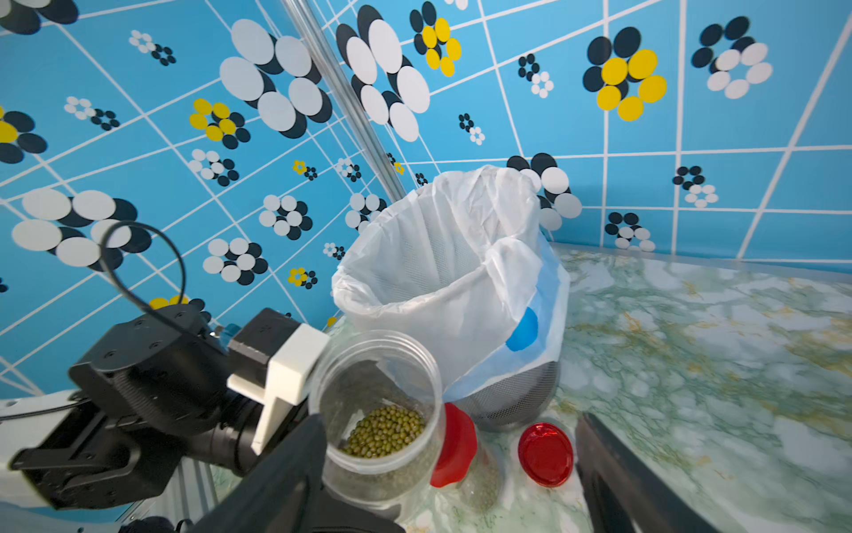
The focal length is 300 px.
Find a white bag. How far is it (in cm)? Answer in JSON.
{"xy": [439, 271], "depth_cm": 47.4}
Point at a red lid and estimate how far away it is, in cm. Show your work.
Position in the image: (546, 452)
Opposite edges: (527, 473), (565, 435)
Span in pixels = √((565 - 527)² + (473 - 435)²) = 54 px
Real span ≈ 6.5 cm
Distance = focal length · real span / span in pixels = 300 · 6.5 / 54 = 36.1 cm
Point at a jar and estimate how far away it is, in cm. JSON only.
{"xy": [468, 476], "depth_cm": 30.1}
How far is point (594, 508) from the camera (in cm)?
8.1
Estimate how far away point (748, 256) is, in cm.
45.7
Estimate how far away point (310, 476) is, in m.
0.087
